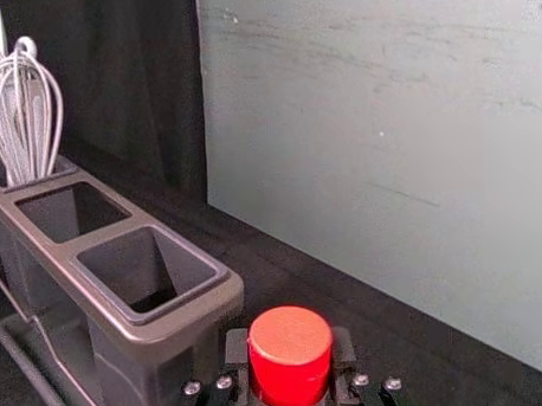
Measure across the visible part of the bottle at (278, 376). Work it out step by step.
Real size ≈ 2.3 cm
Edges: (251, 375), (327, 378)
Size in pixels = √((327 − 251)² + (378 − 375)²) = 76 px
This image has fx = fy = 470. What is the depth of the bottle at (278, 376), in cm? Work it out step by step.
Depth = focal length × real size ÷ size in pixels = 470 × 2.3 ÷ 76 = 14.2 cm
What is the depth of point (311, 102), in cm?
80.7
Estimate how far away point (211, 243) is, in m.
0.517
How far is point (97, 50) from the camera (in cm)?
88.8
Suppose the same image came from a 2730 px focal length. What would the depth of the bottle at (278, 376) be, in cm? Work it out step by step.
Depth = focal length × real size ÷ size in pixels = 2730 × 2.3 ÷ 76 = 82.6 cm
